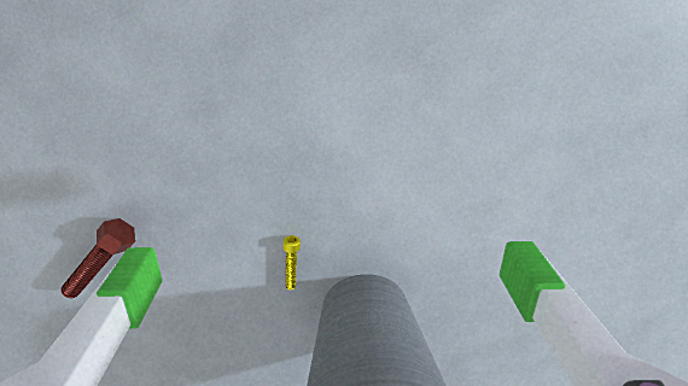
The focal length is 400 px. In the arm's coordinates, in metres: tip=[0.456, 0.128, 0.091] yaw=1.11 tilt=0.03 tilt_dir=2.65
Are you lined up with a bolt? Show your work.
Bolt: pixel (291, 259)
Spot straight below the gripper: (328, 144)
Gap right in the picture: about -0.021 m
Gap up in the picture: about -0.062 m
Picture right, in the arm's axes = (cos(yaw), sin(yaw)) = (cos(1.11), sin(1.11)) = (0.445, 0.896)
Picture up, in the arm's axes = (-sin(yaw), cos(yaw)) = (-0.896, 0.445)
Move = gap right * picture right + gap up * picture up = -0.021 * (0.445, 0.896) + (-0.062) * (-0.896, 0.445) = (0.046, -0.046) m
Goal = tip + move = (0.456, 0.128) + (0.046, -0.046) = (0.502, 0.082) m
Distance to move = sqrt(0.046^2 + (-0.046)^2) = 0.065 m
Lined up (within 0.02 m)? 0.065 >= 0.02, so no
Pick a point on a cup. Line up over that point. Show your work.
Cup: pixel (373, 364)
Spot straight below the gripper: (328, 144)
Gap right in the picture: about 0.016 m
Gap up in the picture: about -0.069 m
Picture right, in the arm's axes = (cos(yaw), sin(yaw)) = (cos(1.11), sin(1.11)) = (0.445, 0.896)
Picture up, in the arm's axes = (-sin(yaw), cos(yaw)) = (-0.896, 0.445)
Move = gap right * picture right + gap up * picture up = 0.016 * (0.445, 0.896) + (-0.069) * (-0.896, 0.445) = (0.069, -0.016) m
Goal = tip + move = (0.456, 0.128) + (0.069, -0.016) = (0.525, 0.112) m
Distance to move = sqrt(0.069^2 + (-0.016)^2) = 0.071 m
Lined up before the move (within 0.02 m)? 0.071 >= 0.02, so no
